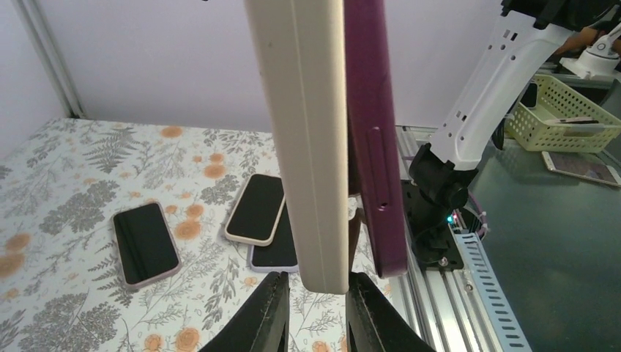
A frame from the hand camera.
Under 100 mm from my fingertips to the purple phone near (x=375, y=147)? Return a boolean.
True
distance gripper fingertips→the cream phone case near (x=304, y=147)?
roughly 5.7 cm
